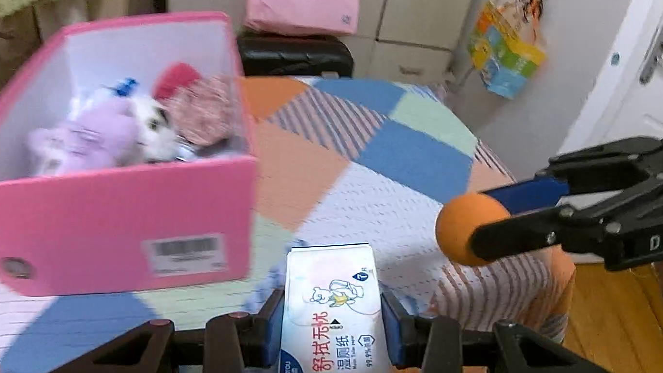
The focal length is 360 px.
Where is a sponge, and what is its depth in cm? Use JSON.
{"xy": [469, 228], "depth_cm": 18.5}
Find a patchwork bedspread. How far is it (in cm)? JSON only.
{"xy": [403, 186], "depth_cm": 35.9}
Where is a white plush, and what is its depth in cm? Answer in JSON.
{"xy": [154, 126], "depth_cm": 26.3}
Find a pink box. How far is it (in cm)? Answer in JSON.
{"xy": [98, 226], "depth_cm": 17.2}
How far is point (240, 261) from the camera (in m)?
0.23
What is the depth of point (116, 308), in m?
0.21
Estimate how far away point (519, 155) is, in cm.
97.8
